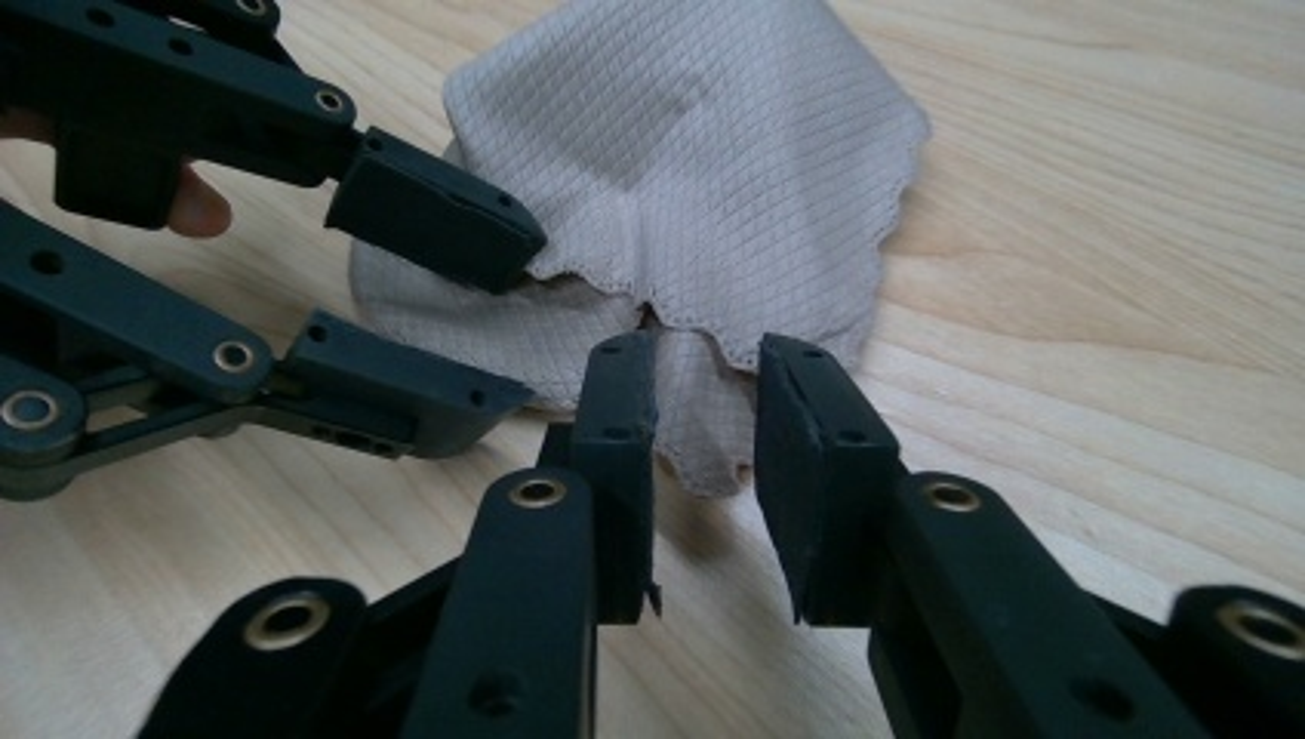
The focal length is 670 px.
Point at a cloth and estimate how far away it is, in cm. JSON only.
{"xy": [700, 130], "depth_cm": 14.6}
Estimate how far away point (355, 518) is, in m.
0.13
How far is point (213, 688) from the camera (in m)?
0.05
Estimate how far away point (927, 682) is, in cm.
6.2
